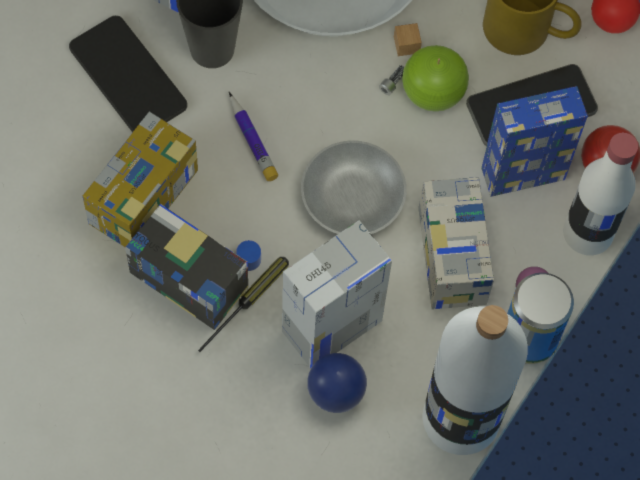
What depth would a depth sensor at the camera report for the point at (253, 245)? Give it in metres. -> Maybe 2.09 m.
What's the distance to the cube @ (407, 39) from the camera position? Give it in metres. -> Estimated at 2.20 m.
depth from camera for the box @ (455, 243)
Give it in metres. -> Around 2.04 m.
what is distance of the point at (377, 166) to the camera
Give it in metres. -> 2.15 m, roughly.
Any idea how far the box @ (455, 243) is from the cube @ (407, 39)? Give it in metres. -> Roughly 0.30 m.
